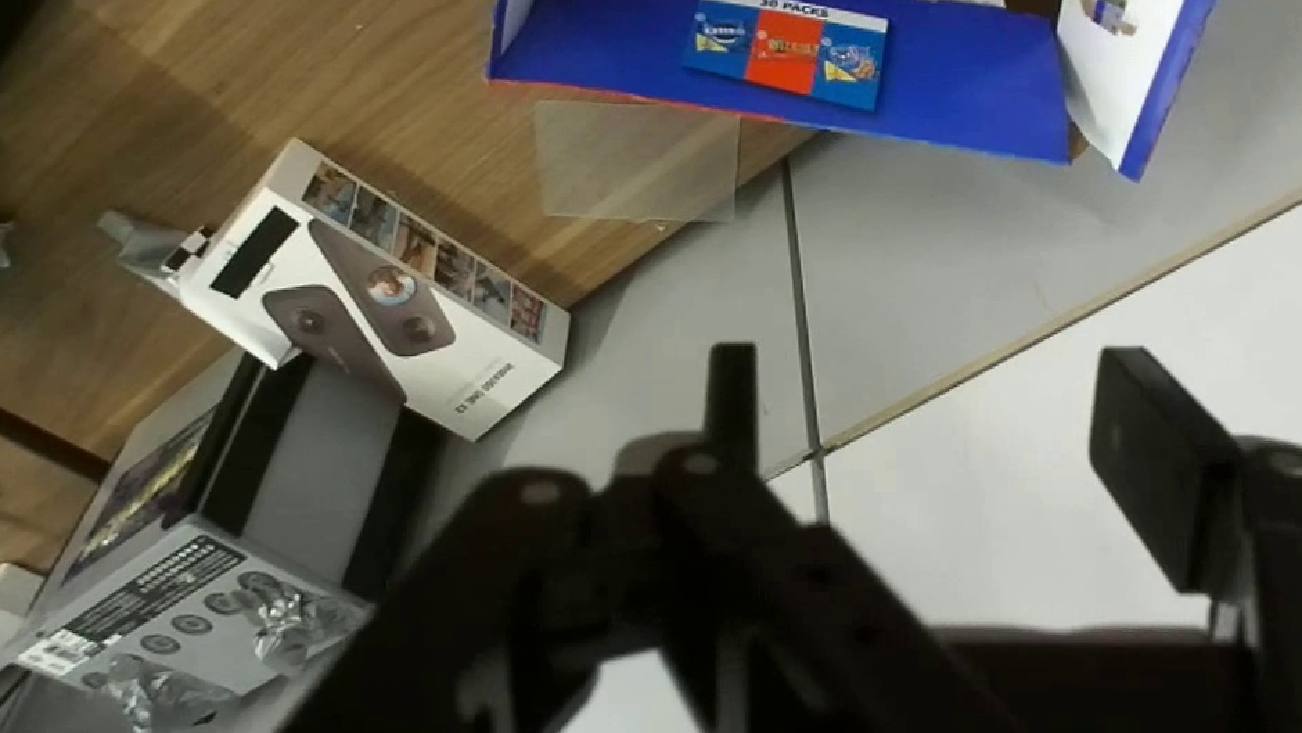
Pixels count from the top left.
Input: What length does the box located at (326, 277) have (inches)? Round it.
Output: Roughly 9 inches.
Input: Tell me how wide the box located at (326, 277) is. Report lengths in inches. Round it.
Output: Somewhere near 5 inches.
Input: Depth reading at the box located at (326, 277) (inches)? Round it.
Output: Depth: 26 inches.
